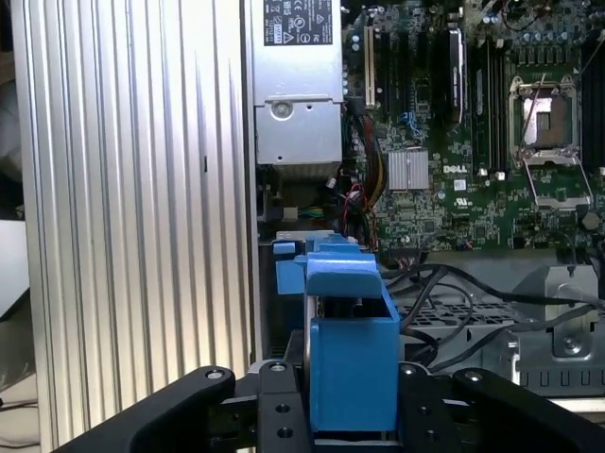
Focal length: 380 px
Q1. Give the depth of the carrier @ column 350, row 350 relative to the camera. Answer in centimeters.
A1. 10.6 centimeters

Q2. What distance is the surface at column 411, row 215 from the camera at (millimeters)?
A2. 419 millimeters

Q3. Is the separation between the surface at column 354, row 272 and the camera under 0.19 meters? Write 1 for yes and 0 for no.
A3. 1

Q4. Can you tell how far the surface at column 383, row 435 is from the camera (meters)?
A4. 0.105 meters

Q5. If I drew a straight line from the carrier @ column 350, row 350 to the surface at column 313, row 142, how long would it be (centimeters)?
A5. 19.4 centimeters

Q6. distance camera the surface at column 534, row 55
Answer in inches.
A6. 16.0 inches

